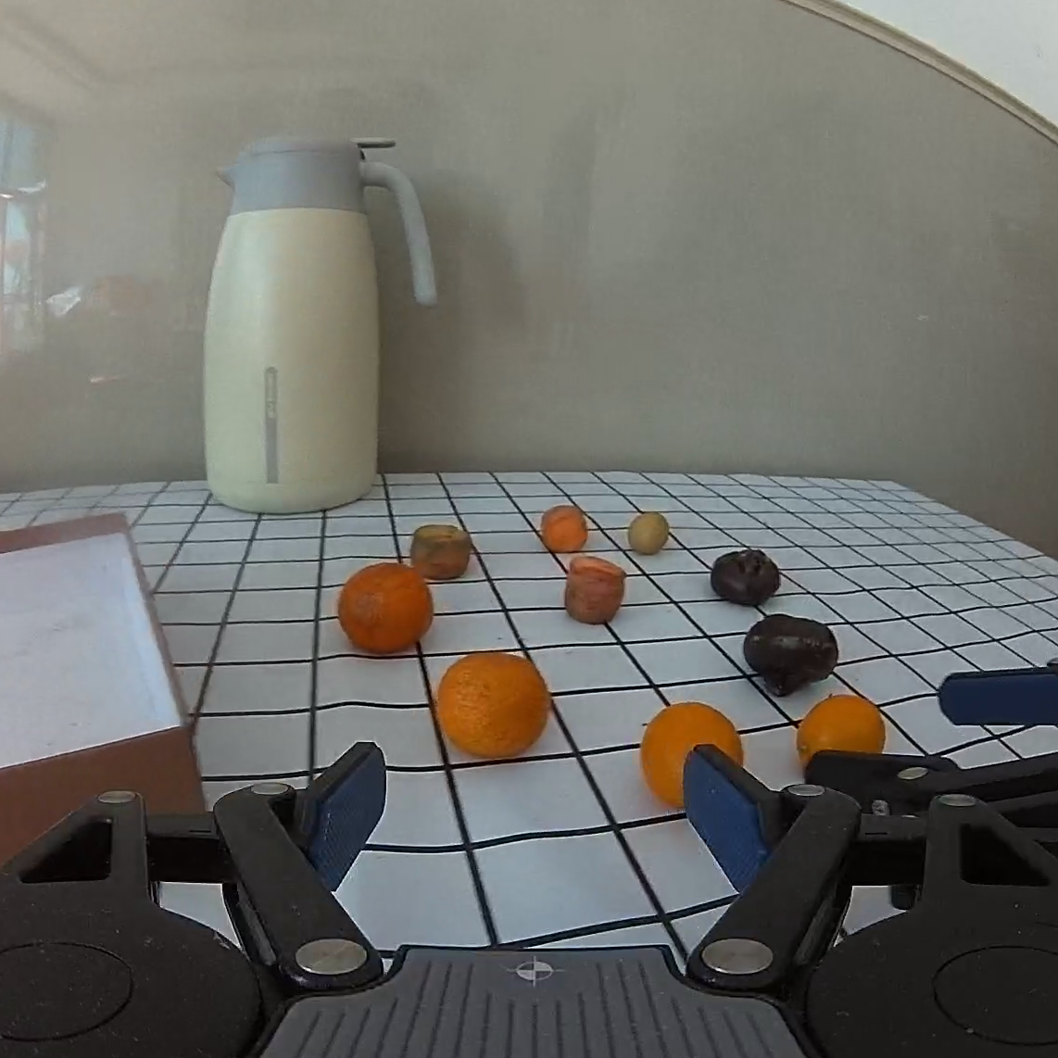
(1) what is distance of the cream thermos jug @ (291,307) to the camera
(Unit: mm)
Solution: 416 mm
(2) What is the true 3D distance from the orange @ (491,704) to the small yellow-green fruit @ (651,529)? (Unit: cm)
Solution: 23.7 cm
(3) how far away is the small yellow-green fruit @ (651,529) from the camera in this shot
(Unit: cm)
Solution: 43.4 cm
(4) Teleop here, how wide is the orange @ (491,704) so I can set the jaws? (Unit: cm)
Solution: 3.9 cm
